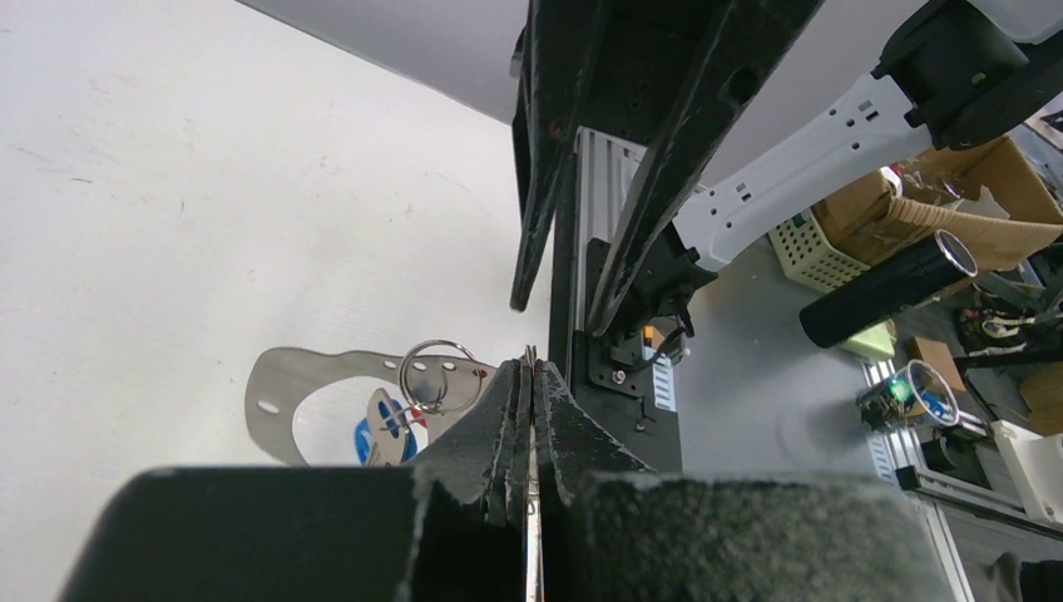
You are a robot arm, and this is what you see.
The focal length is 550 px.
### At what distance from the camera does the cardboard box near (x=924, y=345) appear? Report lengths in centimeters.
About 292cm.

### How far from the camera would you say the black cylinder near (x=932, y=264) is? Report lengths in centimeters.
About 66cm.

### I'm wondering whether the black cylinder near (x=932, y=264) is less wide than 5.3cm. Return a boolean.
False

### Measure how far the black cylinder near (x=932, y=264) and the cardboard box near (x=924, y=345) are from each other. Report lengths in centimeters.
About 278cm.

